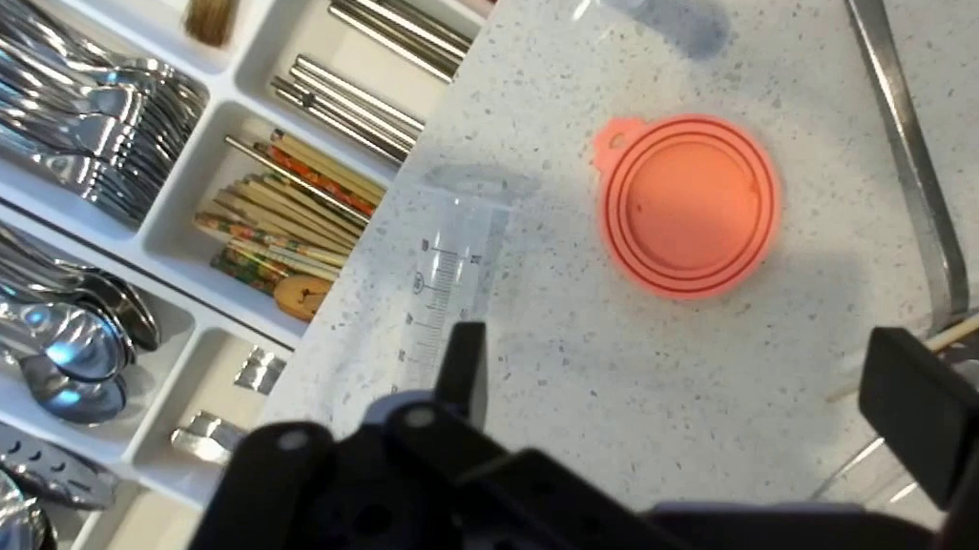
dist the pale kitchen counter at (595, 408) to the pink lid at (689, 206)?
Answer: Around 11.5 centimeters, point to point.
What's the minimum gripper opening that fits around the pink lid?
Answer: Somewhere near 9.1 centimeters.
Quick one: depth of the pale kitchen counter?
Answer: It's about 36.6 centimeters away.
